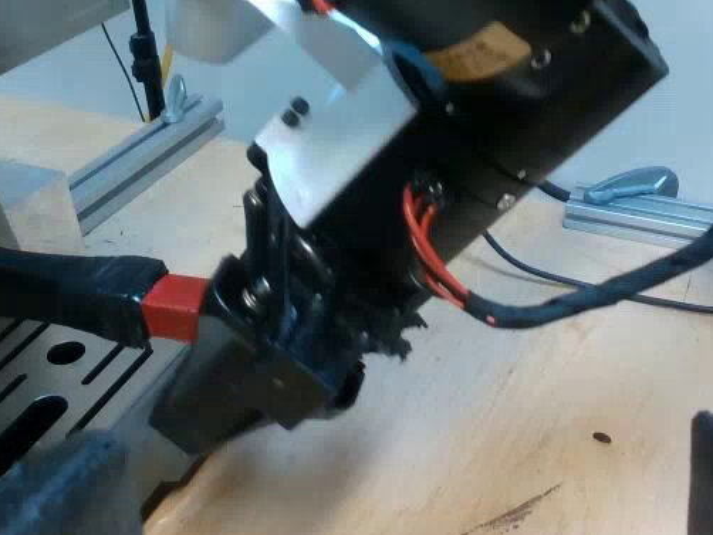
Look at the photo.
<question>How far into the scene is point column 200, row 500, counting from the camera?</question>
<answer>43.2cm</answer>
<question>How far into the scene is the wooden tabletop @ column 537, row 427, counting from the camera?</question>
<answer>46.8cm</answer>
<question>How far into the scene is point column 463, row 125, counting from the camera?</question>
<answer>23.5cm</answer>
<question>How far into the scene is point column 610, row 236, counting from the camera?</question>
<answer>63.2cm</answer>
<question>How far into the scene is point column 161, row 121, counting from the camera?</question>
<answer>74.9cm</answer>
